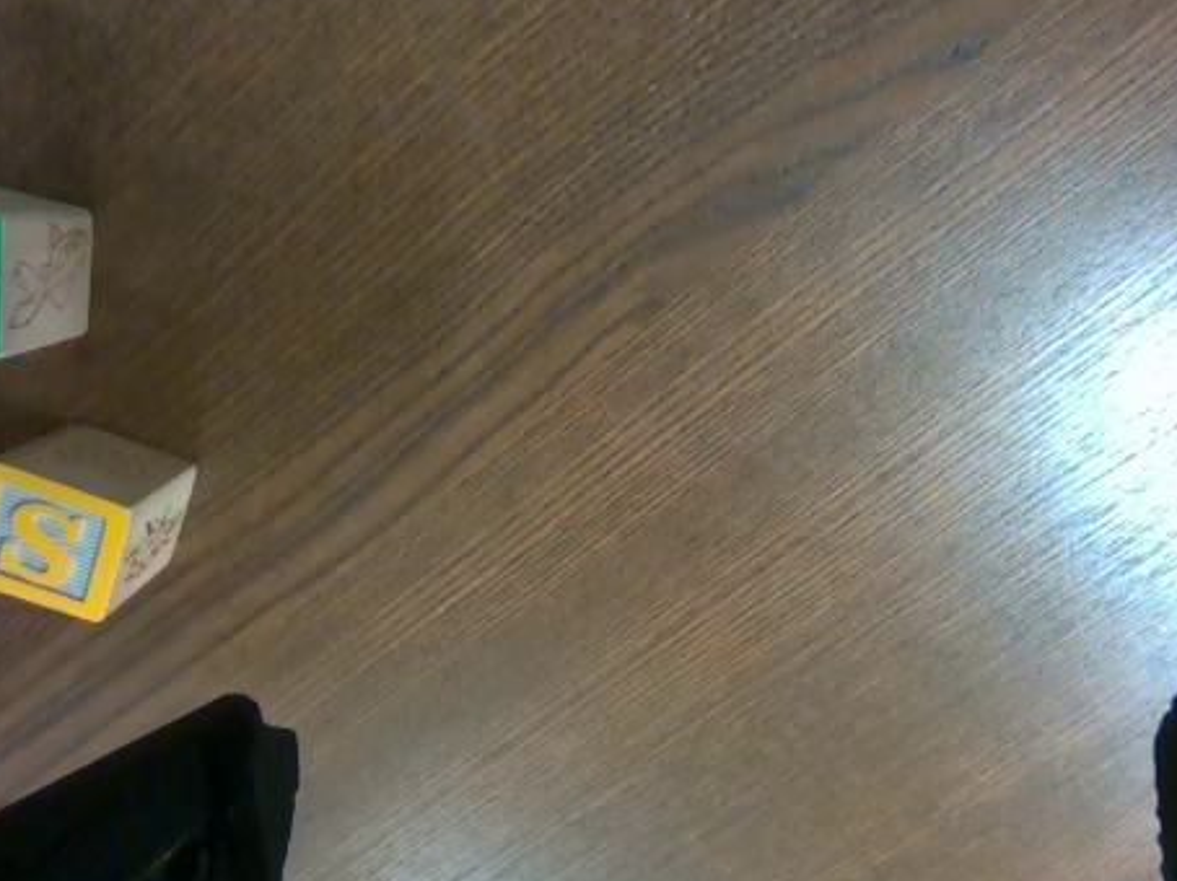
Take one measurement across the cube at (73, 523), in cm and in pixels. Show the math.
Actual size ≈ 4.1 cm
Edges: (47, 607), (102, 435)
Size in pixels = √((102 − 47)² + (607 − 435)²) = 181 px
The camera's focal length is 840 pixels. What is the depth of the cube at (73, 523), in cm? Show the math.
Distance = focal length × actual size / size in pixels = 840 × 4.1 / 181 = 19.0 cm
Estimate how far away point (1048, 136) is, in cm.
20.1
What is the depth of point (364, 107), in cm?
18.8
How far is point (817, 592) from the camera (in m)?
0.23
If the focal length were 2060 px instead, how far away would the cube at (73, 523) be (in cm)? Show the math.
Distance = focal length × actual size / size in pixels = 2060 × 4.1 / 181 = 46.7 cm
